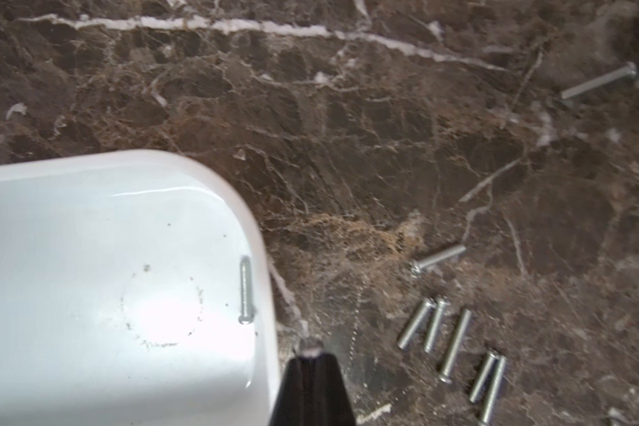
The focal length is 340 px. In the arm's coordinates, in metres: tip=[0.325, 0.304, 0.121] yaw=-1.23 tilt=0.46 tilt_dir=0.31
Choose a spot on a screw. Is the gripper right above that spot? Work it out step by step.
Screw: at (447, 363)
Spot straight below the gripper: (303, 274)
Error right in the picture ≈ 0.087 m
Error up in the picture ≈ -0.050 m
Picture right, in the arm's axes = (cos(yaw), sin(yaw)) = (cos(-1.23), sin(-1.23)) = (0.334, -0.942)
Picture up, in the arm's axes = (-sin(yaw), cos(yaw)) = (0.942, 0.334)
Move = error right × picture right + error up × picture up = 0.087 × (0.334, -0.942) + (-0.050) × (0.942, 0.334) = (-0.018, -0.099) m
New position = tip + move = (0.325, 0.304) + (-0.018, -0.099) = (0.307, 0.205) m
Length of the move = √((-0.018)² + (-0.099)²) = 0.101 m
Lined up (within 0.02 m)? 0.101 ≥ 0.02, so no
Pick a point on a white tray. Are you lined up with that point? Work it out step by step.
White tray: at (41, 349)
Spot straight below the gripper: (303, 274)
Error right in the picture ≈ -0.154 m
Error up in the picture ≈ -0.042 m
Picture right, in the arm's axes = (cos(yaw), sin(yaw)) = (cos(-1.23), sin(-1.23)) = (0.334, -0.942)
Picture up, in the arm's axes = (-sin(yaw), cos(yaw)) = (0.942, 0.334)
Move = error right × picture right + error up × picture up = -0.154 × (0.334, -0.942) + (-0.042) × (0.942, 0.334) = (-0.091, 0.131) m
New position = tip + move = (0.325, 0.304) + (-0.091, 0.131) = (0.234, 0.435) m
Length of the move = √((-0.091)² + 0.131²) = 0.160 m
Lined up (within 0.02 m)? 0.160 ≥ 0.02, so no
